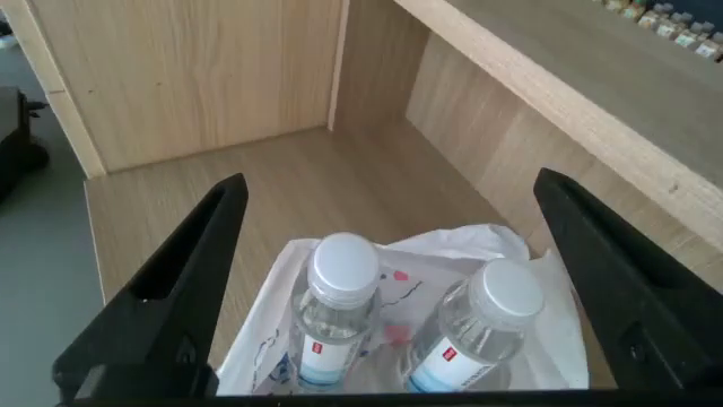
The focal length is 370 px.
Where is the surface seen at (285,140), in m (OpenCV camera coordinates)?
(-0.105, -0.087, 0.524)

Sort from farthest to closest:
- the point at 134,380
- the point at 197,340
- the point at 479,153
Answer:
the point at 479,153 → the point at 197,340 → the point at 134,380

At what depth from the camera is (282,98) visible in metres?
0.497

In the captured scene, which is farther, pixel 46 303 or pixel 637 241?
pixel 46 303

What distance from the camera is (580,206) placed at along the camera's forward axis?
3.73 inches

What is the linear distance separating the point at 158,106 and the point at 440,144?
38.2cm

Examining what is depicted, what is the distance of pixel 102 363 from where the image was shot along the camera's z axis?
0.199 feet

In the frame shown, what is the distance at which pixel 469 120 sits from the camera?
1.634ft

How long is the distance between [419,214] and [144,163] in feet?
1.177

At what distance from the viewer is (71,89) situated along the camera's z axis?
1.215ft

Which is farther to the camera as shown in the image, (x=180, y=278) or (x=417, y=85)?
(x=417, y=85)

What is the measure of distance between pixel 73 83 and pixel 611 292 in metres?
0.468

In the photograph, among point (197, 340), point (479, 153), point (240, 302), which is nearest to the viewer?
point (197, 340)

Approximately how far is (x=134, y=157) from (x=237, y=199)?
42.6 centimetres

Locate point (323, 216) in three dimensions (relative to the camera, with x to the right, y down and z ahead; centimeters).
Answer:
(-4.3, 1.8, 45.0)

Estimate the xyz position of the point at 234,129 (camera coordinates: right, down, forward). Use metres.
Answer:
(-0.168, -0.097, 0.494)

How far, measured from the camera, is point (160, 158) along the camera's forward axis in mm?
472

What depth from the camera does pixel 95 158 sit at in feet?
1.422

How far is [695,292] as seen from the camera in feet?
0.230

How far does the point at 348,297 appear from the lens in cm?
20.6

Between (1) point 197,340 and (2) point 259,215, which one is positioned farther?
(2) point 259,215

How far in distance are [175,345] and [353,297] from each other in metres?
0.142

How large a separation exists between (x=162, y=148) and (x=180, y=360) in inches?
18.00
